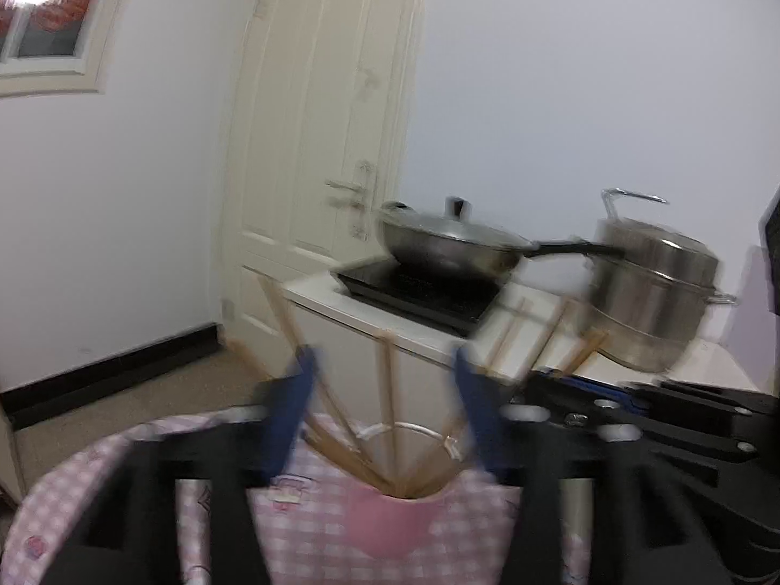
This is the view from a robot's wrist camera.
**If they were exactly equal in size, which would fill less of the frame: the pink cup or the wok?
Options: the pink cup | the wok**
the wok

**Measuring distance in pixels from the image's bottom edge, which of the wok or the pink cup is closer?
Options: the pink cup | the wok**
the pink cup

